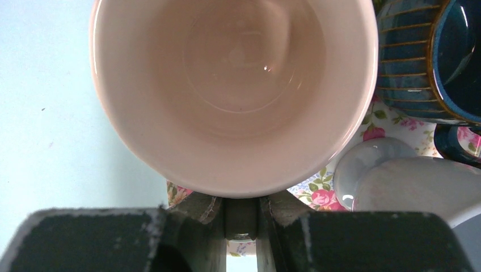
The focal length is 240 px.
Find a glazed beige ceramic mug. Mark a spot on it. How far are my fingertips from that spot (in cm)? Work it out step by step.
Where the fingertips would meet: pixel (241, 165), depth ≈ 14.9 cm
Glazed beige ceramic mug: pixel (234, 79), depth ≈ 13.5 cm
Ahead = object depth − fingertip depth = 13.5 − 14.9 = -1.4 cm
Right of the fingertips ≈ -0.4 cm
Down from the fingertips ≈ -4.9 cm
Total distance = √(ahead² + right² + down²) = √((-1.4)² + (-0.4)² + (-4.9)²) = 5.1 cm
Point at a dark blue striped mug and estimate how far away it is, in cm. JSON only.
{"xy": [428, 86], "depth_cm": 10.4}
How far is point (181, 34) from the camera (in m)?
0.116
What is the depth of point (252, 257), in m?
0.210
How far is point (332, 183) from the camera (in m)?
0.186
